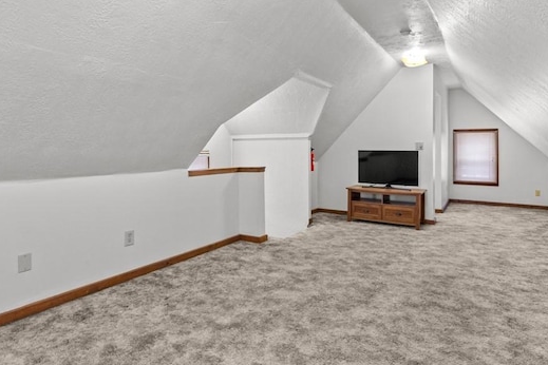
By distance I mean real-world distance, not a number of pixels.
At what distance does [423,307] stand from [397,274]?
0.79m

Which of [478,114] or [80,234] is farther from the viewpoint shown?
[478,114]

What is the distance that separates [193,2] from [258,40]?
3.03 feet

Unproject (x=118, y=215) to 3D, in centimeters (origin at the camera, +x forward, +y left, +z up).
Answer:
(358, 147, -32)

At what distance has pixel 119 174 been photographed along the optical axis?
3594 mm

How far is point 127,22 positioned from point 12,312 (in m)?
2.23

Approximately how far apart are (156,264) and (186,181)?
38.3 inches

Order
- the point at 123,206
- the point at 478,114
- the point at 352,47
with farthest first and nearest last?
the point at 478,114, the point at 352,47, the point at 123,206

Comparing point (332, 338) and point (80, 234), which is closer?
point (332, 338)

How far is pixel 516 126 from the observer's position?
5989 millimetres

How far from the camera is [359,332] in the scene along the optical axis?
2427mm

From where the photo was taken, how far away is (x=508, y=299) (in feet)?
9.51

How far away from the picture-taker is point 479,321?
2530 mm

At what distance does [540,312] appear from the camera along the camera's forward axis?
2630 millimetres

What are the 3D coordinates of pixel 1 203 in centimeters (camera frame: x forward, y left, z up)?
(277, 196, -15)

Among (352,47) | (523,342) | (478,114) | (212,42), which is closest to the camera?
(523,342)

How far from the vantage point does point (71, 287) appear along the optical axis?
319 centimetres

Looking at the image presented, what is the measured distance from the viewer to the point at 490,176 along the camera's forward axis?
317 inches

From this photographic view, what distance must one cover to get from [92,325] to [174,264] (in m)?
1.44

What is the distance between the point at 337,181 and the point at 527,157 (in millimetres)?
4284

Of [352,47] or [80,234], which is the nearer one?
[80,234]

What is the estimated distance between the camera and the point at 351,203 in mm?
6370

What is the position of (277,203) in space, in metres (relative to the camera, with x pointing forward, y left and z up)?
(6.36, -0.07, -0.36)
